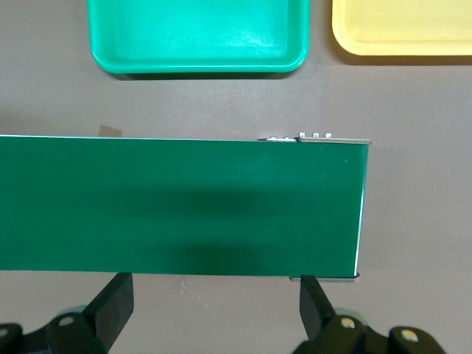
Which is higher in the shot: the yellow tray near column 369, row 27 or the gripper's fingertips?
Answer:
the yellow tray near column 369, row 27
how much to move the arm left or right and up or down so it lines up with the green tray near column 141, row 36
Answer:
10.5 cm to the left, 21.1 cm up
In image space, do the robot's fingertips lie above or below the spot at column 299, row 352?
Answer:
above
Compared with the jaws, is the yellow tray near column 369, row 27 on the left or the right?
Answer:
right
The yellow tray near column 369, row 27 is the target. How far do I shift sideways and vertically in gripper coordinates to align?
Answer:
17.4 cm to the right, 22.1 cm up
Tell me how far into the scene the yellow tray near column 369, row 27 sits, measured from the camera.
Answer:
approx. 34.6 cm
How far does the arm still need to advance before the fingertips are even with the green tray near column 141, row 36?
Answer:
approx. 21.1 cm
